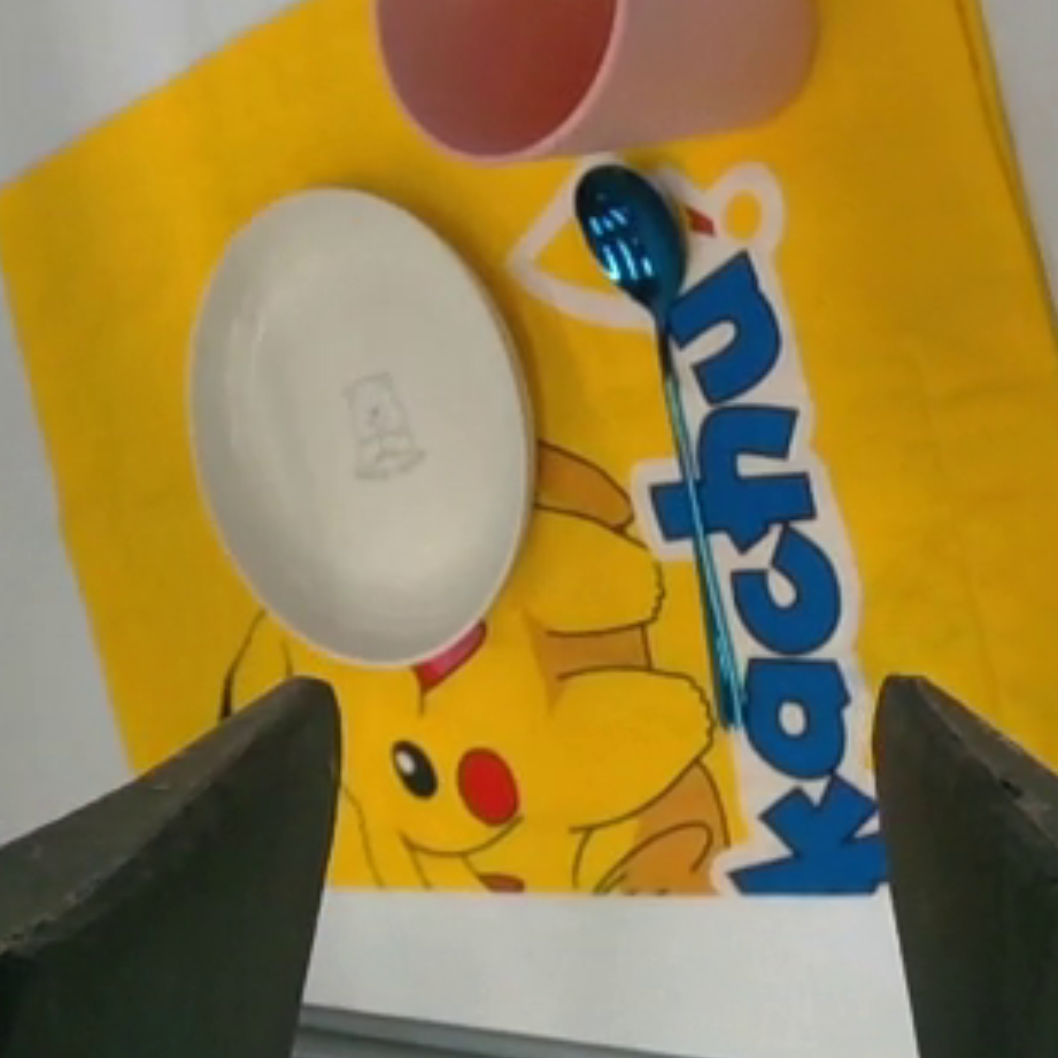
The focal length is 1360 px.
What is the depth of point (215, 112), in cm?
60.3
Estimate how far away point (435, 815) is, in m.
0.605
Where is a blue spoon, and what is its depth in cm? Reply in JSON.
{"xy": [632, 232], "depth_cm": 46.7}
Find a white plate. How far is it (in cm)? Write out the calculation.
Location: (356, 408)
Endpoints: (361, 194), (361, 663)
Size in pixels = 663 - 194 = 469 px
Actual size ≈ 19.7 cm
Depth = focal length · actual size / size in pixels = 1360 · 19.7 / 469 = 57.1 cm
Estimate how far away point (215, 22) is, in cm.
59.4
